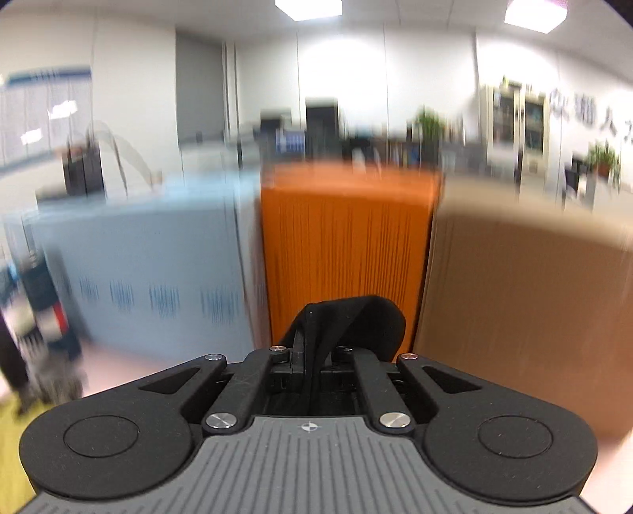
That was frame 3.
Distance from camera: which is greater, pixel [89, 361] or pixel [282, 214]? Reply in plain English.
Farther: pixel [89, 361]
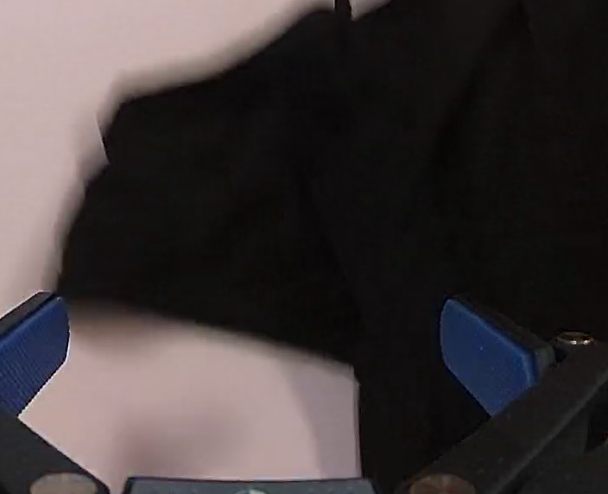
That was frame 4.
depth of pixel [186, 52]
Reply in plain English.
Somewhere near 23.1cm.
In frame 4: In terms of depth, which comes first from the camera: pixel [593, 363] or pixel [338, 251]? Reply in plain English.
Pixel [593, 363] is the nearer one.
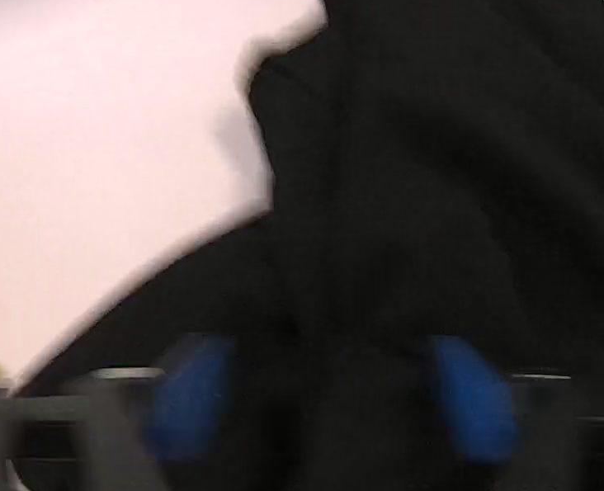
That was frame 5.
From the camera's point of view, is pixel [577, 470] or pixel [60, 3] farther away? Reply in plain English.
Pixel [60, 3] is further away.
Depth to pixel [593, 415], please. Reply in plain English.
Roughly 8.6cm from the viewpoint.
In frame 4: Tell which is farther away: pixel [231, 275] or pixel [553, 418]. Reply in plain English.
The farther one is pixel [231, 275].
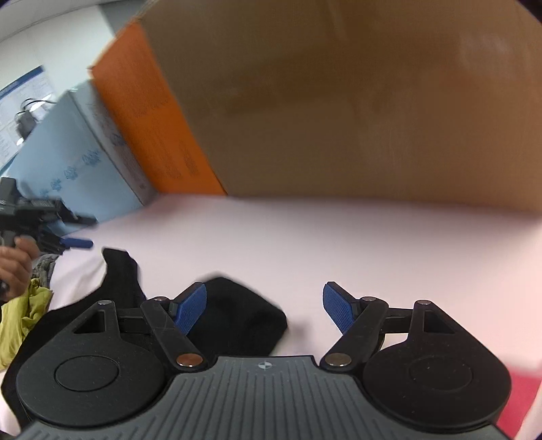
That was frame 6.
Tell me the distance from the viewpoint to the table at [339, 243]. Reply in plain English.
The table at [339, 243] sits about 20.8cm away.
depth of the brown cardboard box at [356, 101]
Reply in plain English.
Around 16.5cm.
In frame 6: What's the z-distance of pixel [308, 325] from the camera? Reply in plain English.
16.7cm from the camera.
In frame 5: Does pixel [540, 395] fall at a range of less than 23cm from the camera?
Yes.
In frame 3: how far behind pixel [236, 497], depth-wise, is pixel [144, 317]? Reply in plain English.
About 34.7cm.
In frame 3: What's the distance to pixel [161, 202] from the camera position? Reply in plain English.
Estimated at 30.1cm.
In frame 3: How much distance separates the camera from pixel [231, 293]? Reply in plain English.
About 33.6cm.
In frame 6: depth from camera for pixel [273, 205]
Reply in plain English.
It's about 27.8cm away.
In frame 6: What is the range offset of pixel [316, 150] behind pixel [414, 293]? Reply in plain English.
My estimate is 6.5cm.
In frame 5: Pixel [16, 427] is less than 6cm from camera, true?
No.
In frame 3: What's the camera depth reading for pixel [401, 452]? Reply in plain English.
Its depth is about 4.7cm.
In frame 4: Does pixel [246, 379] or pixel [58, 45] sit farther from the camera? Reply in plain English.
It would be pixel [58, 45].
